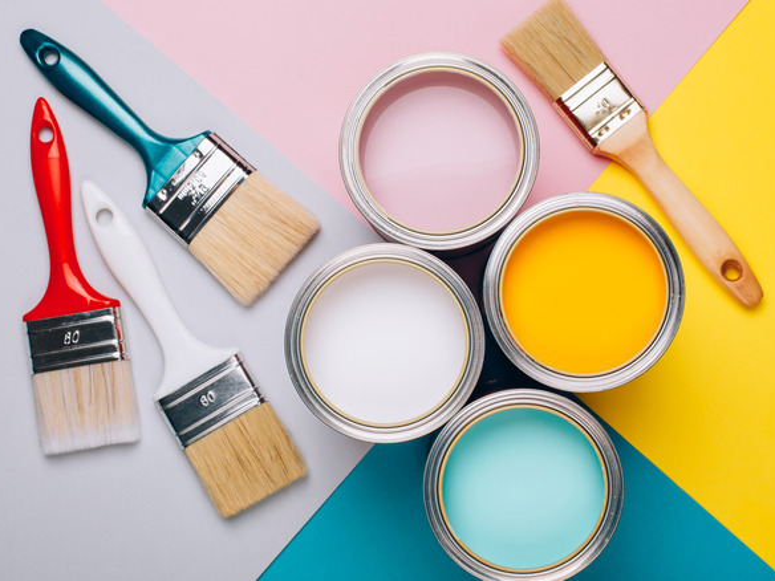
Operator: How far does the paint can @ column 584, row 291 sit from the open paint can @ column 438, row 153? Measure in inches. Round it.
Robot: ~4 in
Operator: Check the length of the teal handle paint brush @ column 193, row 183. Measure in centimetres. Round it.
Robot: My estimate is 21 cm.
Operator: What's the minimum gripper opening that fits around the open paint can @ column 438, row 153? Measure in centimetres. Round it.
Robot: Maybe 11 cm.
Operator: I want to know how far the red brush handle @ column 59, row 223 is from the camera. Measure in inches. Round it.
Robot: I'd estimate 24 in.
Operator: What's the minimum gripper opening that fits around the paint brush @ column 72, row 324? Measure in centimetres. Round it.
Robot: It measures about 6 cm.
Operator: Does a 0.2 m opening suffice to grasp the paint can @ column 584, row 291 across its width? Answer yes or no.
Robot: Yes
